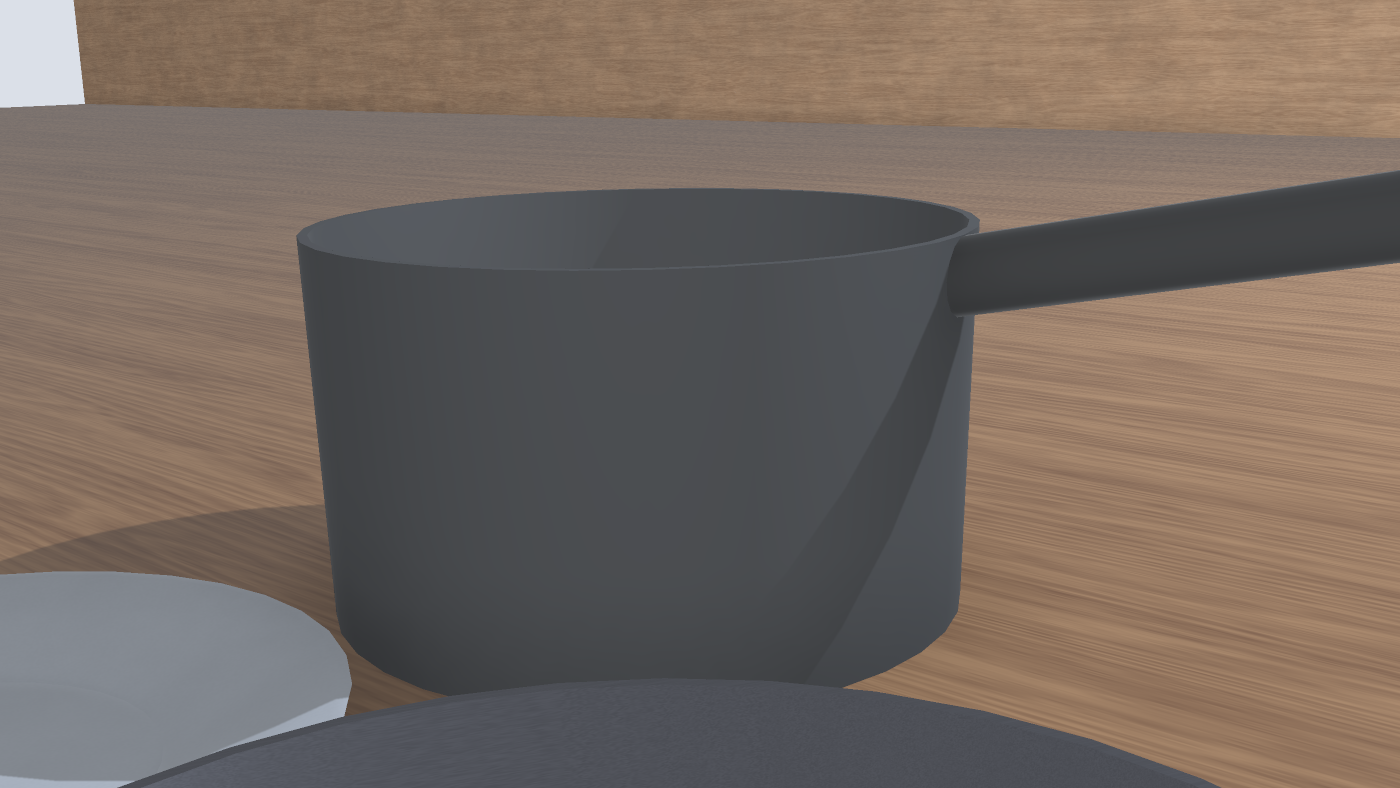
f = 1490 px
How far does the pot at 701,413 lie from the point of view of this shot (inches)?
14.2
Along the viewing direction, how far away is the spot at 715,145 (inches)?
96.4
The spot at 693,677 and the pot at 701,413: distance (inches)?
2.7
